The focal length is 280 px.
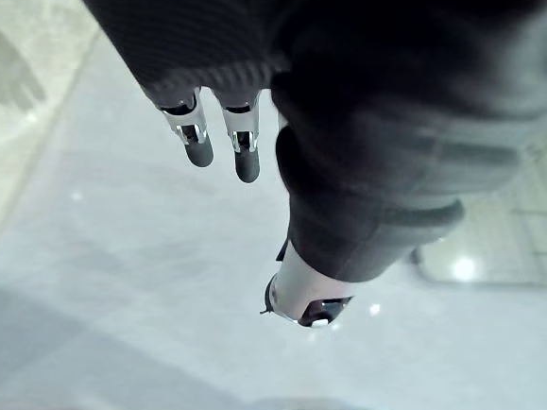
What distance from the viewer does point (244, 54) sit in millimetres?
75

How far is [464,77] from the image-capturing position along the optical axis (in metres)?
0.047

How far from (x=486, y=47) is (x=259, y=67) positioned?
0.051 meters

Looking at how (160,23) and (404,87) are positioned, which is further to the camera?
(160,23)

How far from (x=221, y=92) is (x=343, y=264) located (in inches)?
2.76

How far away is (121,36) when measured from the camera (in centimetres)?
8.0

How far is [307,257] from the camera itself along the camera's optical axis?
95 mm

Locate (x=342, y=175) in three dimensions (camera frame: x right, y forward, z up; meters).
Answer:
(0.017, 0.069, 0.007)

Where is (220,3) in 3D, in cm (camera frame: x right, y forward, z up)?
(-1.2, 6.6, 4.5)

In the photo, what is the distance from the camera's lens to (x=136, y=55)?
0.282 ft

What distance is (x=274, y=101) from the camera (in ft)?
0.243

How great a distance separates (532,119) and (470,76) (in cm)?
2.1

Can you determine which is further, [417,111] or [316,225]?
[316,225]

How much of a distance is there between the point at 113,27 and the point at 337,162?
7.0 cm

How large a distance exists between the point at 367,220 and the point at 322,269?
0.030 meters

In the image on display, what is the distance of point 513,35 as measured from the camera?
0.136 ft

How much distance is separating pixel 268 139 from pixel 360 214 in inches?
6.60

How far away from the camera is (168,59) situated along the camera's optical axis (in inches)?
3.40

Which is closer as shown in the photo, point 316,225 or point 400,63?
point 400,63

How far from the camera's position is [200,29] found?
7.4cm

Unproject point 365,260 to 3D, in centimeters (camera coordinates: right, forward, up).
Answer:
(2.9, 8.8, -1.8)
